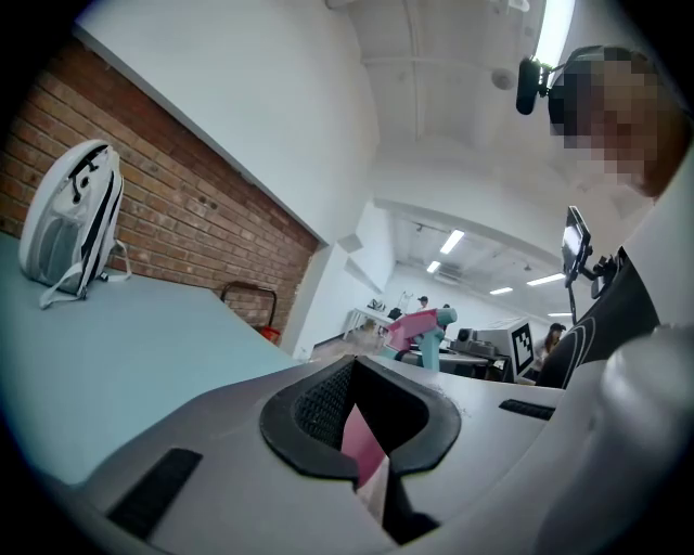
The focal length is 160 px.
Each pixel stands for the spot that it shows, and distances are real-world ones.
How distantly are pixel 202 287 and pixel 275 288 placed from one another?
24.85 inches

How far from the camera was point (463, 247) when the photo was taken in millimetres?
3690

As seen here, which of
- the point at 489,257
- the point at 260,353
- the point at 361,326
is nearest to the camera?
the point at 260,353

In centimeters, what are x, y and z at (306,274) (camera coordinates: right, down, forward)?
(-45.4, -1.7, 167.8)

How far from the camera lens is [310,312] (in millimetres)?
1628

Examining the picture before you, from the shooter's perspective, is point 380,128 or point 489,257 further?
point 489,257

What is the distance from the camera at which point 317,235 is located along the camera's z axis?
1.47 m

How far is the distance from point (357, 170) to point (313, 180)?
0.76 meters

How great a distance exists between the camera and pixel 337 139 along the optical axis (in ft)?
3.87

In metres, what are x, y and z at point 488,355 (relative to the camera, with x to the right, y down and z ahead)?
(0.155, 0.088, 0.140)

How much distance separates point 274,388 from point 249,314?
52.70 inches

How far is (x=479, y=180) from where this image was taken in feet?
4.67

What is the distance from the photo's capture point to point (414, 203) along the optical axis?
1606 mm

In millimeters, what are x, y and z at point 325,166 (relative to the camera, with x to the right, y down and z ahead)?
(-196, -908, 1194)

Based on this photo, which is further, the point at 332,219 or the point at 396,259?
the point at 396,259

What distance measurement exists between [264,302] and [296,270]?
44.1 centimetres

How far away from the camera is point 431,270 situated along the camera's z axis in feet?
16.82

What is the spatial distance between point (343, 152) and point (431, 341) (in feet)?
5.60

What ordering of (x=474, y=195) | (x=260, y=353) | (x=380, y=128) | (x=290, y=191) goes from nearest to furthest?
(x=260, y=353)
(x=290, y=191)
(x=474, y=195)
(x=380, y=128)

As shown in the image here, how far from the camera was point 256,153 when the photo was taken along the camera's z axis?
2.199 feet

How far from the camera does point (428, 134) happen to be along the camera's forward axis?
66.96 inches

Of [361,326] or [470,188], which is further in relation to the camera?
[361,326]

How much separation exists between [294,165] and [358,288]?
3026 millimetres
